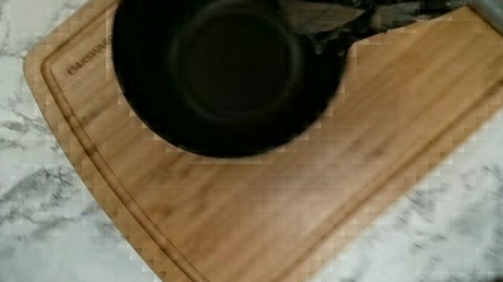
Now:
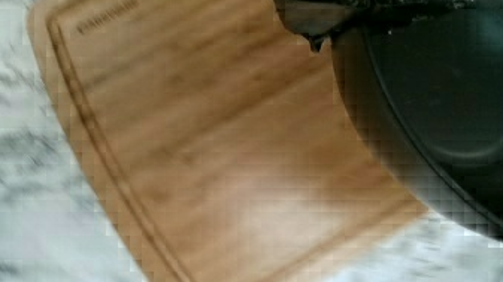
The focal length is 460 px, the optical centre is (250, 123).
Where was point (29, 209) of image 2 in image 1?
[57, 240]
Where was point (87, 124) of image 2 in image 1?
[91, 156]
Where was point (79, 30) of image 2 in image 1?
[69, 72]
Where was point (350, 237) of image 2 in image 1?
[350, 221]
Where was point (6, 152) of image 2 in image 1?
[30, 192]
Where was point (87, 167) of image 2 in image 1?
[98, 195]
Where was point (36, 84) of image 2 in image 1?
[43, 126]
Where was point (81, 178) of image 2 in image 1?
[95, 205]
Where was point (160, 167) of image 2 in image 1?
[162, 184]
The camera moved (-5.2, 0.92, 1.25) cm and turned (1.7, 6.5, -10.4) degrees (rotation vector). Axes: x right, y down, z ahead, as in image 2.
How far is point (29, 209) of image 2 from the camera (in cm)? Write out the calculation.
Same point in image 1: (57, 240)
Lens distortion: small
With the camera's turn undone = (57, 240) rotated by (-1.7, -6.5, 10.4) degrees = (-30, 218)
Disparity in x = -30 - 29 = -59 px
Pixels from centre = -30 - 250 = -280 px
Depth = (focal length × move right - pixels from centre × move ahead) / disparity = (460 × (-5.2) - (-280) × 1.25) / (-59) = (-2392 - (-350)) / (-59) = -2042 / (-59) = 34.6 cm
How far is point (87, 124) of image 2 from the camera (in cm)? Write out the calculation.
Same point in image 1: (91, 156)
Lens distortion: small
With the camera's turn undone = (91, 156) rotated by (-1.7, -6.5, 10.4) degrees = (25, 136)
Disparity in x = 25 - 87 = -62 px
Pixels from centre = 25 - 250 = -225 px
Depth = (focal length × move right - pixels from centre × move ahead) / disparity = (460 × (-5.2) - (-225) × 1.25) / (-62) = (-2392 - (-281.25)) / (-62) = -2110.75 / (-62) = 34.0 cm
